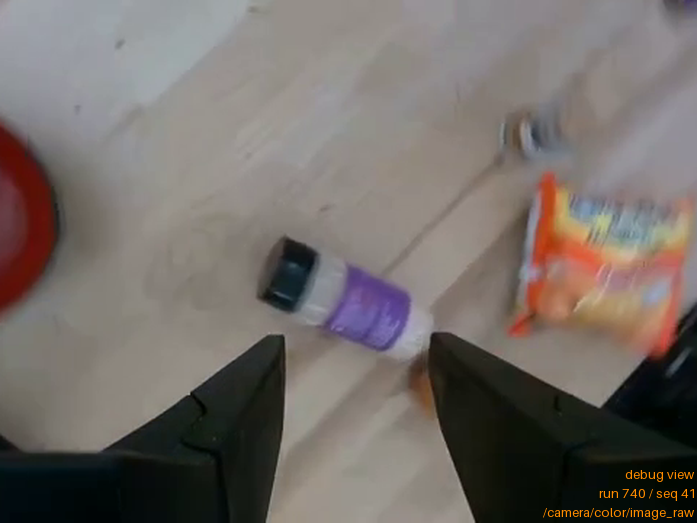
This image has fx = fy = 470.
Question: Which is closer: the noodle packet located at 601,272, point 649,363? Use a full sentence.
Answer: Out of the noodle packet located at 601,272 and point 649,363, closest to the camera is the noodle packet located at 601,272.

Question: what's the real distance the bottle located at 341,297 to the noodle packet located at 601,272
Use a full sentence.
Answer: From the bottle located at 341,297 to the noodle packet located at 601,272 it is 18.4 cm.

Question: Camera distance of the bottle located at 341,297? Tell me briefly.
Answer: The bottle located at 341,297 sits 28.7 cm from the camera.

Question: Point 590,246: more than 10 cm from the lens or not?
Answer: yes

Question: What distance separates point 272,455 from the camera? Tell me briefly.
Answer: Point 272,455 lies at roughly 8.9 cm from the camera.

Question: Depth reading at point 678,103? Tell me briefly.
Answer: Point 678,103 lies at roughly 40.7 cm from the camera.

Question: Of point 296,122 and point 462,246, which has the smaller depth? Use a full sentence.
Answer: Between point 296,122 and point 462,246, the lens is nearest to point 296,122.

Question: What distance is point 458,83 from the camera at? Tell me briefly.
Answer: The camera sees point 458,83 at a depth of 34.3 cm.

